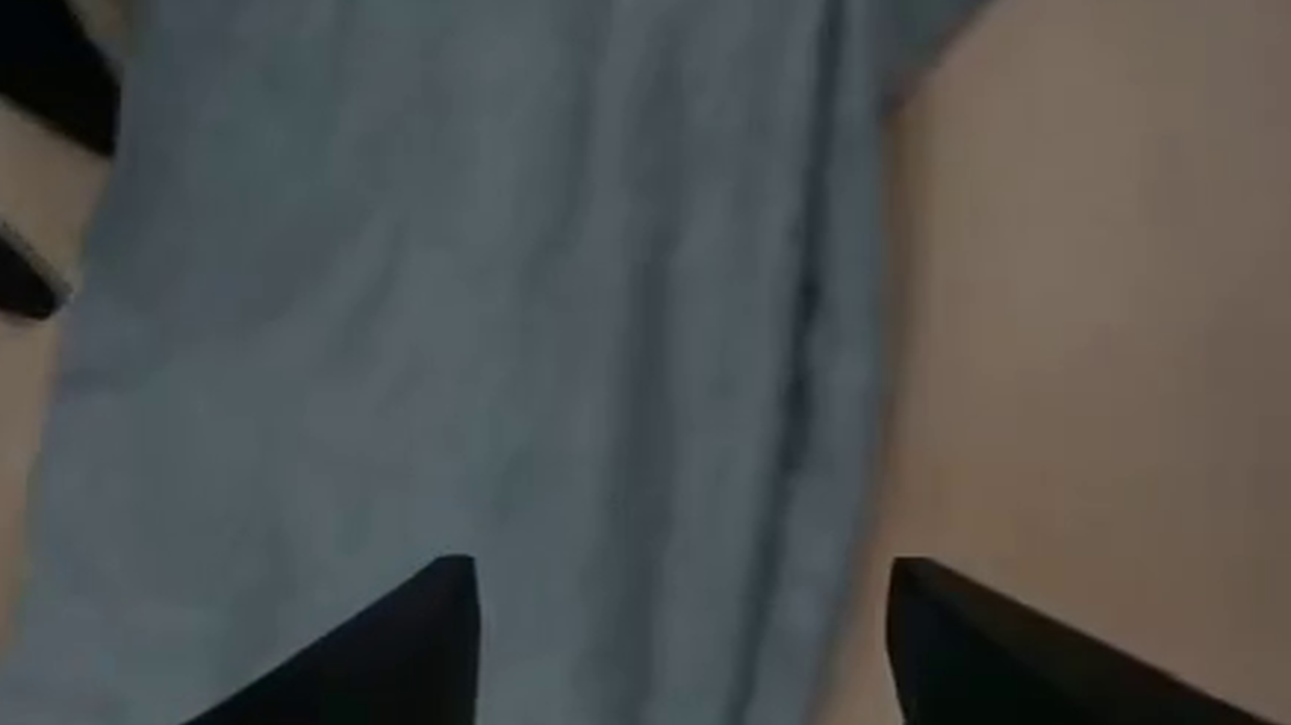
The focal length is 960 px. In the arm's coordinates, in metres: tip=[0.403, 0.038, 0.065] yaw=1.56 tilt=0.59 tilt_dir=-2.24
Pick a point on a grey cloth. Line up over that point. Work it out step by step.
Grey cloth: at (478, 310)
Going straight down, the gripper lands at: (836, 532)
Error right in the picture: about -0.074 m
Error up in the picture: about 0.042 m
Picture right, in the arm's axes = (cos(yaw), sin(yaw)) = (cos(1.56), sin(1.56)) = (0.011, 1.000)
Picture up, in the arm's axes = (-sin(yaw), cos(yaw)) = (-1.000, 0.011)
Move = error right * picture right + error up * picture up = -0.074 * (0.011, 1.000) + 0.042 * (-1.000, 0.011) = (-0.043, -0.074) m
Goal = tip + move = (0.403, 0.038) + (-0.043, -0.074) = (0.360, -0.036) m
Distance to move = sqrt((-0.043)^2 + (-0.074)^2) = 0.086 m
Already lined up (within 0.02 m)? 0.086 >= 0.02, so no
